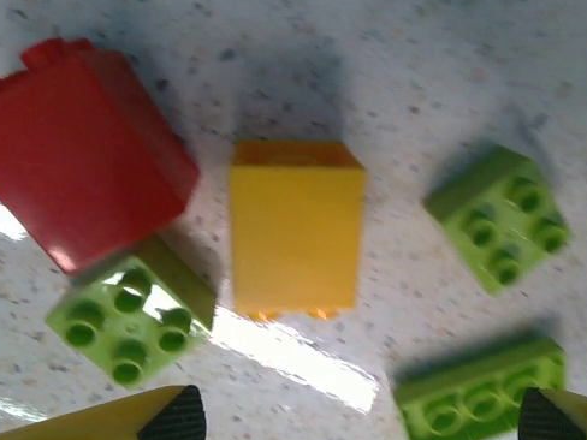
Using top-left origin pixel coordinates, which of the green square located at (129, 313) or the red brick located at (78, 168) has the maximum vertical coordinate?
a) the red brick
b) the green square
-> b)
Measuring distance in pixels from the image's bottom edge, which of the yellow brick located at (297, 226) or the green square located at (129, 313) is closer?
a) the green square
b) the yellow brick
-> a)
On a round trip from its current spot to the green square located at (129, 313) and back, does the gripper's outbound leg head left in the camera view?
a) yes
b) no
-> a)
Reading the photo right to left like a line of Arabic text, do you come to the green square located at (129, 313) before or after the photo's centre?
a) after
b) before
-> a)
True or false: from the camera, it is false that the red brick located at (78, 168) is left of the yellow brick located at (297, 226)?
a) false
b) true
-> a)
